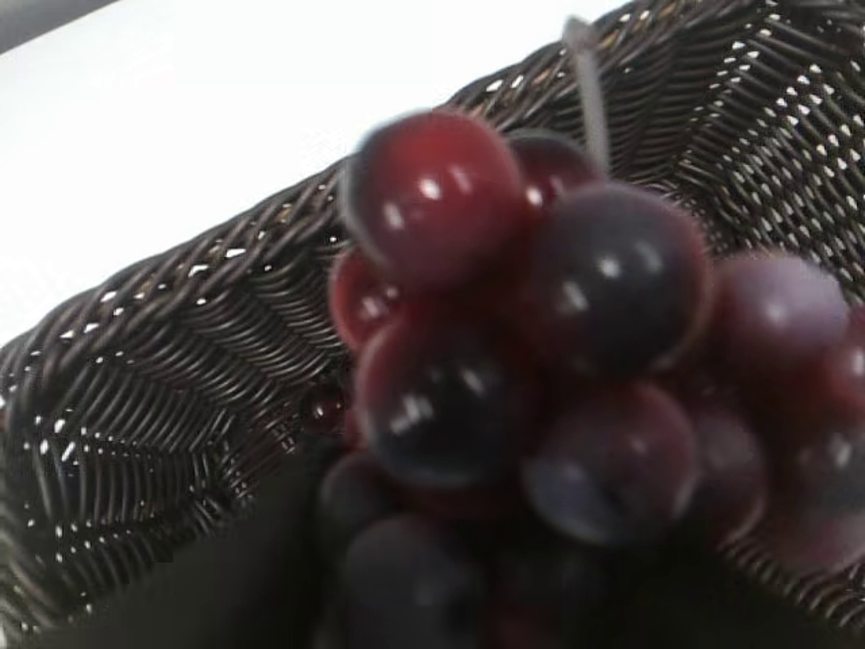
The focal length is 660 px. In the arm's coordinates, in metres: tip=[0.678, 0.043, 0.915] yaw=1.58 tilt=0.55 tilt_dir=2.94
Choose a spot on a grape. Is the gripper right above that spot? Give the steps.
Grape: at (541, 352)
Going straight down, the gripper lands at: (445, 477)
Offset right in the picture ≈ 0.006 m
Offset up in the picture ≈ 0.020 m
Picture right, in the arm's axes = (cos(yaw), sin(yaw)) = (cos(1.58), sin(1.58)) = (-0.009, 1.000)
Picture up, in the arm's axes = (-sin(yaw), cos(yaw)) = (-1.000, -0.009)
Move = offset right * picture right + offset up * picture up = 0.006 * (-0.009, 1.000) + 0.020 * (-1.000, -0.009) = (-0.020, 0.006) m
New position = tip + move = (0.678, 0.043) + (-0.020, 0.006) = (0.658, 0.049) m
Length of the move = sqrt((-0.020)^2 + 0.006^2) = 0.021 m
Lined up (within 0.02 m)? 0.021 >= 0.02, so no
